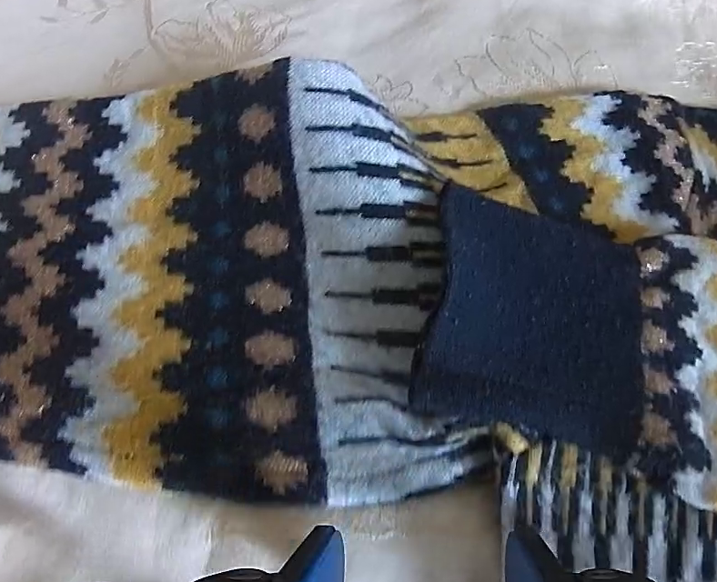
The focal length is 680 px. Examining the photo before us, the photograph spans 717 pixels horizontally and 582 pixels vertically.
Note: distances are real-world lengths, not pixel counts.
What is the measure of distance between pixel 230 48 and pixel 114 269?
10.4 centimetres

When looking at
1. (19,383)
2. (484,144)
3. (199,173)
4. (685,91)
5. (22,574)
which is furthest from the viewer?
(685,91)

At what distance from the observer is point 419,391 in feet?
0.544

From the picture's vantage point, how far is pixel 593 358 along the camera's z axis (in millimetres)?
176

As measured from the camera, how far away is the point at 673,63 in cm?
26.7

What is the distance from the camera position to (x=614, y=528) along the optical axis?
6.18 inches

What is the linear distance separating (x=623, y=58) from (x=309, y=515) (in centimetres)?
22.4

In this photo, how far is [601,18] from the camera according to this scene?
0.276m

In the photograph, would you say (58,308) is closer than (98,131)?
Yes

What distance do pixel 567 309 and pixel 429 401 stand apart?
0.049m

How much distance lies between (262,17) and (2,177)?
11.9 cm

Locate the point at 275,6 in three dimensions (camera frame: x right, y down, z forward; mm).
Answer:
(-36, -118, 261)

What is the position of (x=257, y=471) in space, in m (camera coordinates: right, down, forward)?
(-0.026, 0.044, 0.163)

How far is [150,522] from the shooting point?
15.8 cm

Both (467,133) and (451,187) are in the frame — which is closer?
(451,187)

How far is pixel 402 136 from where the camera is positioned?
20.3 centimetres

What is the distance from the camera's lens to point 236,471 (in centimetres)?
16.3

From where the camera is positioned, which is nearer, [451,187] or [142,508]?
[142,508]

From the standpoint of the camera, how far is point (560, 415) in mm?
167

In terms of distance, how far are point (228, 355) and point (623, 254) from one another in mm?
120

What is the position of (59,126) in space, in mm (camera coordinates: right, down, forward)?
(-99, -57, 206)

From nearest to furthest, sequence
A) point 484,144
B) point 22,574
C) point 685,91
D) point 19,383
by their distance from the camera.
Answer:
point 22,574 < point 19,383 < point 484,144 < point 685,91

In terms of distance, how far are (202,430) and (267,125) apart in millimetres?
90
